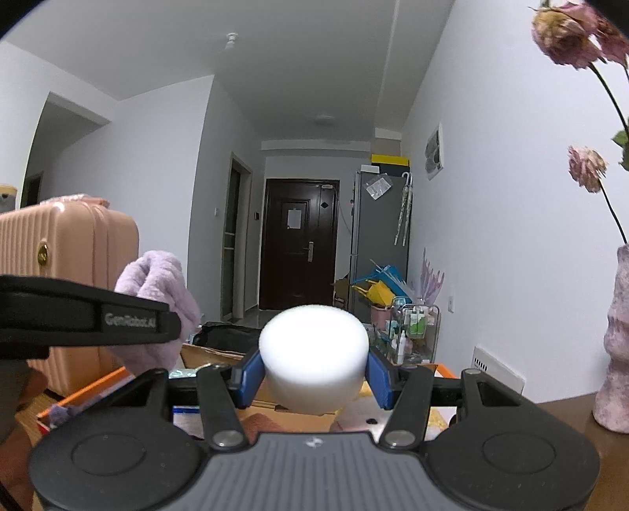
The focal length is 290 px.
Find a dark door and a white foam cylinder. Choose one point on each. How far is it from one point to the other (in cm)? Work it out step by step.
Dark door: pixel (299, 252), depth ≈ 456.7 cm
White foam cylinder: pixel (313, 358), depth ≈ 12.2 cm
Offset in the image plane ≈ 58.7 cm
Depth offset = 456.7 − 12.2 = 444.5 cm
Total distance = √(offset in the image plane² + depth offset²) = √(58.7² + 444.5²) = 448.4 cm
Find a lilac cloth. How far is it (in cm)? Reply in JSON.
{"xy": [157, 291], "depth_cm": 17.0}
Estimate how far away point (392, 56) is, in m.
1.771
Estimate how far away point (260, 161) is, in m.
4.246
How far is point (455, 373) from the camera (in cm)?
134.4
